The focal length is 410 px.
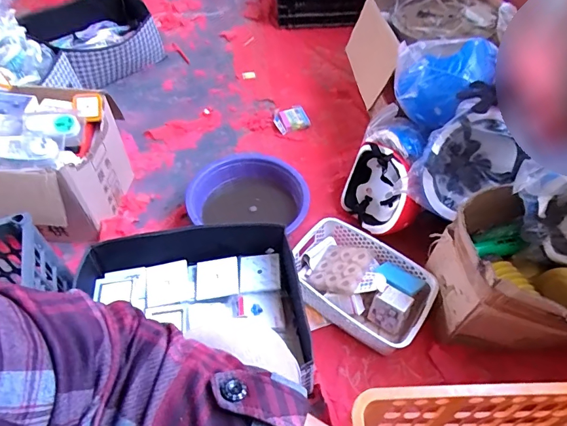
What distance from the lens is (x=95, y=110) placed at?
1015 millimetres

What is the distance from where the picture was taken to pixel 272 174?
3.513ft

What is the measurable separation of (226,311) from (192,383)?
1.862 ft

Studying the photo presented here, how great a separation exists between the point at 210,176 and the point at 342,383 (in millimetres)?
579

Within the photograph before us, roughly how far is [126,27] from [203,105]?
21.89 inches

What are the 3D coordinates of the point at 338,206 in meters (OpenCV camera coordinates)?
(0.151, -0.019, 1.127)

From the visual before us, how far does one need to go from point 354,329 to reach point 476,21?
0.903m

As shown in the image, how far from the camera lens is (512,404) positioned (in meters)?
0.550

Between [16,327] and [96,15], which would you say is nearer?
[16,327]

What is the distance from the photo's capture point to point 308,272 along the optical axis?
93.8 cm

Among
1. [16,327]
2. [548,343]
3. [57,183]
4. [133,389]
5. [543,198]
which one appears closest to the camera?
[16,327]

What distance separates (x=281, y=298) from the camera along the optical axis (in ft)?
2.722

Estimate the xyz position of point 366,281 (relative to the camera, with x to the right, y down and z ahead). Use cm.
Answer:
(17.3, 14.2, 84.7)

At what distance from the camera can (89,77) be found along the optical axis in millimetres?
1677

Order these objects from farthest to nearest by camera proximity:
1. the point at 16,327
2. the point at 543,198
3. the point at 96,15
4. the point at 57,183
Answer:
the point at 96,15 > the point at 57,183 > the point at 543,198 > the point at 16,327

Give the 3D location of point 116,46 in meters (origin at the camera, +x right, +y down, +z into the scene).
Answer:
(-0.624, -0.622, 1.532)

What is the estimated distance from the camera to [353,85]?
4.723 feet

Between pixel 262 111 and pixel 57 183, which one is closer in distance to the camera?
pixel 57 183

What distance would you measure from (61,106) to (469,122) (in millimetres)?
936

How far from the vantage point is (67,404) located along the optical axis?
0.250 meters

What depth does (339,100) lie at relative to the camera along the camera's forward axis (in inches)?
55.59

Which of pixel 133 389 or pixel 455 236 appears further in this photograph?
pixel 455 236

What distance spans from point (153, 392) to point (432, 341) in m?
0.682
